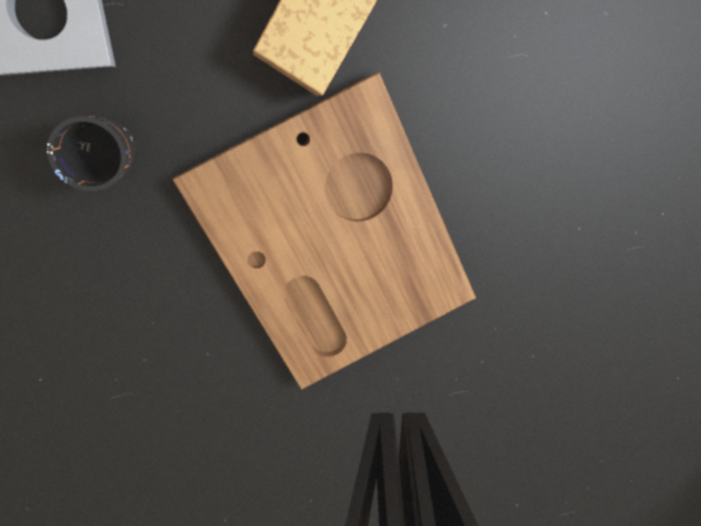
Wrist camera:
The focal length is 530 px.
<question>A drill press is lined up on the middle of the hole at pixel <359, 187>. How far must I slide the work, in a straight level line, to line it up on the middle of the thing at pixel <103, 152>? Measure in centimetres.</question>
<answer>About 14.6 cm</answer>
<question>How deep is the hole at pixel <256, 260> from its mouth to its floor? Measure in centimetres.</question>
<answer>About 0.5 cm</answer>
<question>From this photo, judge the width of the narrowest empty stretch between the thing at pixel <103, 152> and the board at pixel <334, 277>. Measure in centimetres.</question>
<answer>About 2.3 cm</answer>
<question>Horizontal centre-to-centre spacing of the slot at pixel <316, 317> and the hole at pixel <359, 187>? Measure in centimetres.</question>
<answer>About 8.7 cm</answer>
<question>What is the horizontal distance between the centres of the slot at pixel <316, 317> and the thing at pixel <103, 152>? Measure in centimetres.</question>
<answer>About 15.8 cm</answer>
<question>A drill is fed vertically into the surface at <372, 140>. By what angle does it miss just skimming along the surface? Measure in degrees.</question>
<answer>About 90°</answer>
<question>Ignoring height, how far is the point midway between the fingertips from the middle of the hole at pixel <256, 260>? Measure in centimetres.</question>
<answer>About 4.2 cm</answer>
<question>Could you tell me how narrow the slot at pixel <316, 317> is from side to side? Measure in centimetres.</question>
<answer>About 2.4 cm</answer>
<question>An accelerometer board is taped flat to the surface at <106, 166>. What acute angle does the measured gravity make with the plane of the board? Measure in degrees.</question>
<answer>About 90°</answer>
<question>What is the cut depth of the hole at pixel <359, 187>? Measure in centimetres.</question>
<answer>About 0.7 cm</answer>
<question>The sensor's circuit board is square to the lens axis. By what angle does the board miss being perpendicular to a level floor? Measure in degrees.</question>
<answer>About 70°</answer>
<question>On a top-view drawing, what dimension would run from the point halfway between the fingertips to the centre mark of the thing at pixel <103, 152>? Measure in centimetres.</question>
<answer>About 11.3 cm</answer>
